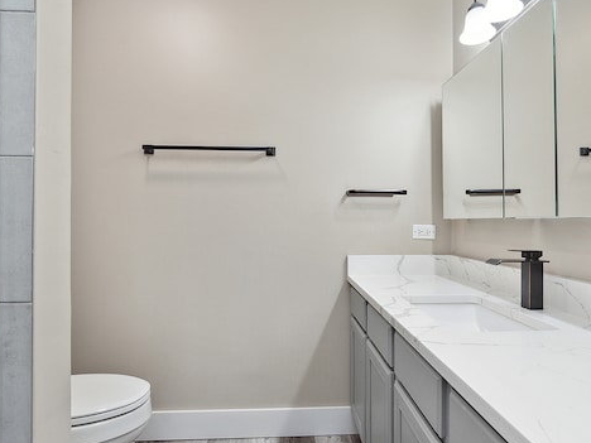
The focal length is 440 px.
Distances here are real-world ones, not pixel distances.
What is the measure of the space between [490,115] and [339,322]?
1.29 m

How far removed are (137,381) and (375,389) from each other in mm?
994

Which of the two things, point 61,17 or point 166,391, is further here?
point 166,391

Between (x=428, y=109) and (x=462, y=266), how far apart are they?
89cm

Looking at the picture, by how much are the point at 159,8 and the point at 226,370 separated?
1.97 meters

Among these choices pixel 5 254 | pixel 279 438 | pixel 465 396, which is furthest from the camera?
pixel 279 438

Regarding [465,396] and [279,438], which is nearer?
[465,396]

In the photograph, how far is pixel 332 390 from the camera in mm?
2362

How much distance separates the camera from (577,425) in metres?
0.62

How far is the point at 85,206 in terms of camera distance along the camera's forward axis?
232 cm

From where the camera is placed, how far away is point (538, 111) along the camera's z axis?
4.66ft

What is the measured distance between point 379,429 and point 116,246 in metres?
1.58

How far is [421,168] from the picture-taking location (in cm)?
239

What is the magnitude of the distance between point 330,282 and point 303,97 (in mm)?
1014

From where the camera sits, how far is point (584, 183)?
120 centimetres

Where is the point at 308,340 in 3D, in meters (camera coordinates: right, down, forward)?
(0.07, 0.65, 2.37)

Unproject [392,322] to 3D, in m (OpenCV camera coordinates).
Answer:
(0.31, 0.32, 1.36)

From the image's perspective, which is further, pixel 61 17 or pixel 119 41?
pixel 119 41

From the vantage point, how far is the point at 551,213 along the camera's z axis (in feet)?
4.40

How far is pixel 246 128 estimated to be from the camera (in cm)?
236

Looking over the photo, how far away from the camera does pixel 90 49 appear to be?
2.33m

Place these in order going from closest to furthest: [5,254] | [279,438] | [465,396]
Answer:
[465,396] < [5,254] < [279,438]

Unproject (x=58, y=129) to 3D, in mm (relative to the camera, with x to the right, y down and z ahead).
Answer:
(-610, -238, 1144)
